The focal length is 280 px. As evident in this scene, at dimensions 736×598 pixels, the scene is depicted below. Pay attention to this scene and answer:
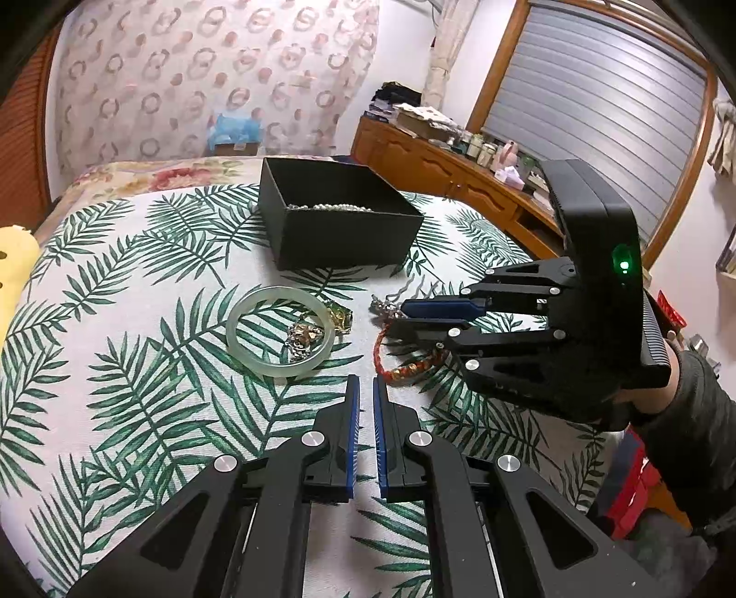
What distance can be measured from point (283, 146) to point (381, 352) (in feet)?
7.010

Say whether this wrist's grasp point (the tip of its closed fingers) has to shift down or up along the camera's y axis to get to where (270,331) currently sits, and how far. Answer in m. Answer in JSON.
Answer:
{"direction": "up", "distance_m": 0.023}

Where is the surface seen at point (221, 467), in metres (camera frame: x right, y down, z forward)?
(-0.041, 0.043, 0.062)

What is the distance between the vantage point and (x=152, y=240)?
0.656 feet

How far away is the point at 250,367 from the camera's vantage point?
0.153m

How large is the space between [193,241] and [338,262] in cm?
13.7

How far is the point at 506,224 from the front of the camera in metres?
1.231

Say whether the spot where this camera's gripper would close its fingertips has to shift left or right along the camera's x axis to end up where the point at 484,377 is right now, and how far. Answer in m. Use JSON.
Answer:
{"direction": "right", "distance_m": 0.059}

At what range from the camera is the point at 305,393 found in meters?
0.157

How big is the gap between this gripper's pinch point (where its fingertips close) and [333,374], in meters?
0.046

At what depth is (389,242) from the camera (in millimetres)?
250

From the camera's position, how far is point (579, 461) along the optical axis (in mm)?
167

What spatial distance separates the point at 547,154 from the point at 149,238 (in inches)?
76.38

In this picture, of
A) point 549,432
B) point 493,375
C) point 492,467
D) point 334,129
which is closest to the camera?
point 492,467

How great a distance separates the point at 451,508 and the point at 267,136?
2.227 metres

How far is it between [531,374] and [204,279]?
8.85 inches

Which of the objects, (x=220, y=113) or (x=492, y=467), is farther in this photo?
(x=220, y=113)

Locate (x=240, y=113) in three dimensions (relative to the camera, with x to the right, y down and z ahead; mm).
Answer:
(-883, -1389, 1456)

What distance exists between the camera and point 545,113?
118.2 cm

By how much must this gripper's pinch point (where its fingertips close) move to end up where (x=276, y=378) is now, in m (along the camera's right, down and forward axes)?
(-0.054, 0.003, 0.027)

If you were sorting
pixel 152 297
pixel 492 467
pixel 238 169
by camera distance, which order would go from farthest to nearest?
pixel 238 169 → pixel 152 297 → pixel 492 467

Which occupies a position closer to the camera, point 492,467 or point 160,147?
point 492,467

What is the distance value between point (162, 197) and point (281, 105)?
6.260 feet

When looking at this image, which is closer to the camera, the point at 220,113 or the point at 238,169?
the point at 238,169

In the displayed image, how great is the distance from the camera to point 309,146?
73.74 inches

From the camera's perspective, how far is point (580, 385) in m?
0.098

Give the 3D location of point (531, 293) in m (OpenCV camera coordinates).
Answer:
(0.106, -0.013, 0.163)
